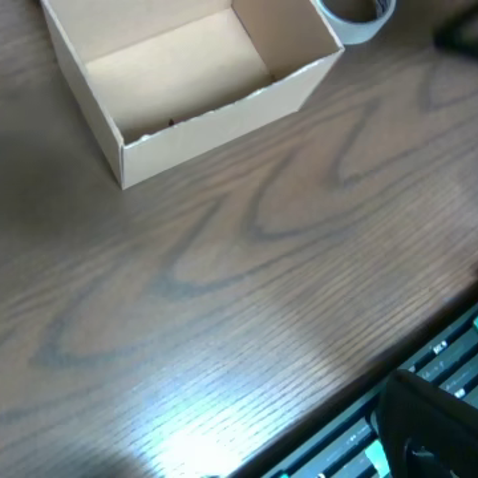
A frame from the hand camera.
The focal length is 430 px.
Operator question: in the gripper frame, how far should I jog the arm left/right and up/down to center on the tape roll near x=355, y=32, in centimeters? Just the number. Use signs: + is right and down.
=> [17.7, -7.0]
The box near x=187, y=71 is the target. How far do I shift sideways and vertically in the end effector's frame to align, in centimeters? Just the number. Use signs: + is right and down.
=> [0.9, -3.6]
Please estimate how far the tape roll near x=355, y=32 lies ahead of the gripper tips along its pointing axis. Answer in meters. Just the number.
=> 0.407
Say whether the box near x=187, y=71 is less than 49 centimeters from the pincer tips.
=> Yes
